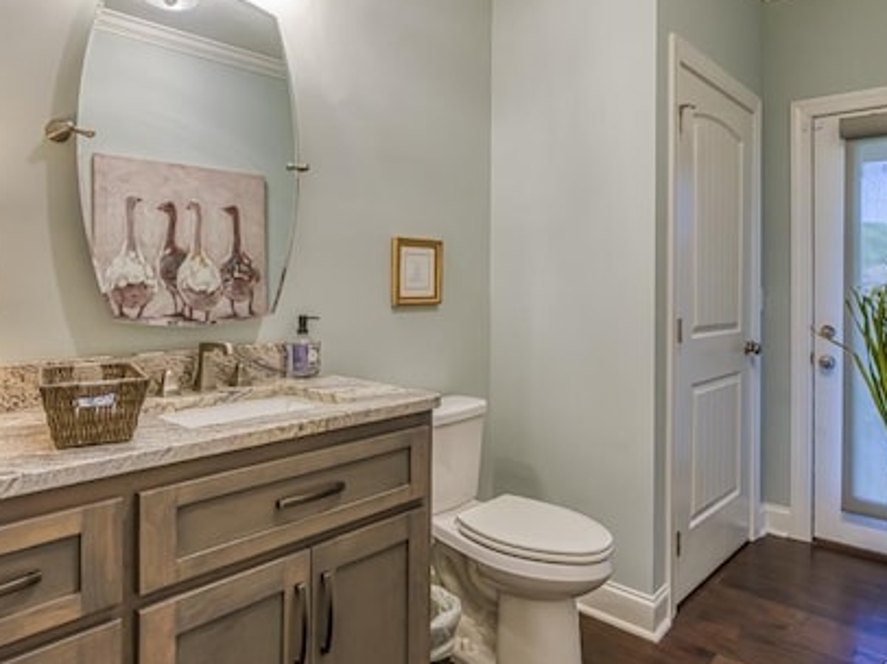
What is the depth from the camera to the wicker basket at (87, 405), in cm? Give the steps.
Edges: (38, 389), (148, 389)
True span across the line of sight ~ 18.8 cm
Apparent span = 148 - 38 = 110 px
Focal length ~ 650 px
Distance from the camera = focal length * true span / apparent span = 650 * 18.8 / 110 = 111.1 cm
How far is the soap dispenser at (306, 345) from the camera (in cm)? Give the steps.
Edges: (304, 313), (303, 378)
True span across the line of sight ~ 18.9 cm
Apparent span = sqrt((304 - 303)**2 + (378 - 313)**2) = 65 px
Distance from the camera = focal length * true span / apparent span = 650 * 18.9 / 65 = 189.0 cm
